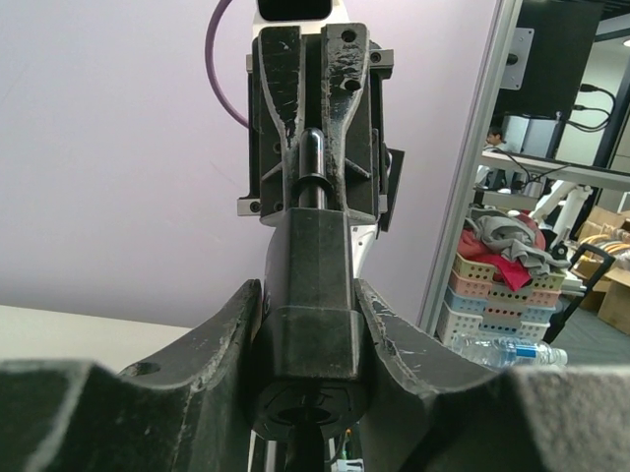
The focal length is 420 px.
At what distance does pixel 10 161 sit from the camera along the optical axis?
29.08 inches

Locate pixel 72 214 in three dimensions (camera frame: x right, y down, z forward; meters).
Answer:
(-0.446, -0.039, 0.773)

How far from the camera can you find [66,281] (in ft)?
2.658

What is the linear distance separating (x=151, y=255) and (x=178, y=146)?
0.709ft

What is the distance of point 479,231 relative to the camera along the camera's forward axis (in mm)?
824

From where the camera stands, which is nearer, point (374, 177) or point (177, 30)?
point (374, 177)

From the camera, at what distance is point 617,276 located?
10.039 ft

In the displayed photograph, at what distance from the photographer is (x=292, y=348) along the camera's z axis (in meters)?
0.091

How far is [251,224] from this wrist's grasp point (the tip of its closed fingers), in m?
0.658

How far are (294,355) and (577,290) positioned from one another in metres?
1.415

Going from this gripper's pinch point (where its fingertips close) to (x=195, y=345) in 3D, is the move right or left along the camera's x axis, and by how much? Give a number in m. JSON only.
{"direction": "left", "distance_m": 0.022}

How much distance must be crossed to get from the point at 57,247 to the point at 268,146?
2.445ft

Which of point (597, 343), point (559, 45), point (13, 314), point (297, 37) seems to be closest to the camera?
point (297, 37)

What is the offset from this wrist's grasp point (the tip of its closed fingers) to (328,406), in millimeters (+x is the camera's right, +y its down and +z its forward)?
(5, 20, -56)

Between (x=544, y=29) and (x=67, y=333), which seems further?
(x=544, y=29)

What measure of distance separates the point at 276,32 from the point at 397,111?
0.567 meters

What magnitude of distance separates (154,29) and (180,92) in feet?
0.341

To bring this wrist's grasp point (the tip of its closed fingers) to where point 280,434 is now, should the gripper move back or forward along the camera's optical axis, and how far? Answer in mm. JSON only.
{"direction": "back", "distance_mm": 77}

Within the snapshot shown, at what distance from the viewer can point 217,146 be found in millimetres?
748

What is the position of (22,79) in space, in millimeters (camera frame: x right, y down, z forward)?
(-489, -262, 699)

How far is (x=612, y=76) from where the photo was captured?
4291mm

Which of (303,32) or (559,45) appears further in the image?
(559,45)

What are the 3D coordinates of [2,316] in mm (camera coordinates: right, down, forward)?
(-548, 140, 734)

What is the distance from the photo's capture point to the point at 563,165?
0.883m

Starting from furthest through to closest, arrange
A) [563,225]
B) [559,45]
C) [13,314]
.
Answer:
[563,225] > [559,45] > [13,314]

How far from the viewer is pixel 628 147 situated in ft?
14.095

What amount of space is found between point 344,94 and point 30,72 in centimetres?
73.7
